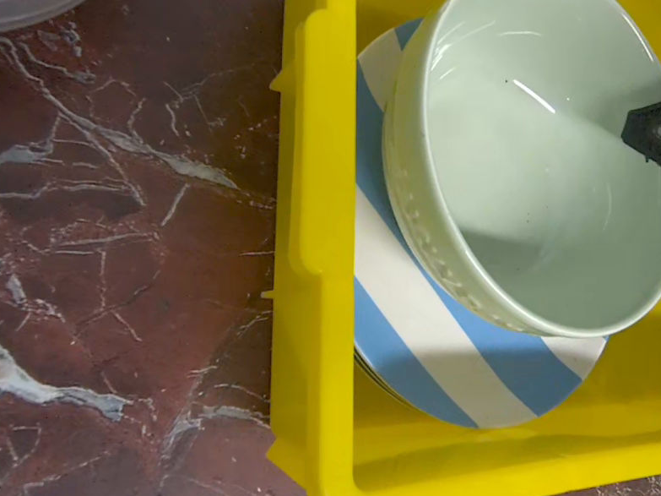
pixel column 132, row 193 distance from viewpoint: 26.5 cm
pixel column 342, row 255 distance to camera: 19.3 cm
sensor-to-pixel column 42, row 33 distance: 25.6 cm
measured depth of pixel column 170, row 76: 27.6 cm
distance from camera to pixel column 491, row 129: 29.4 cm
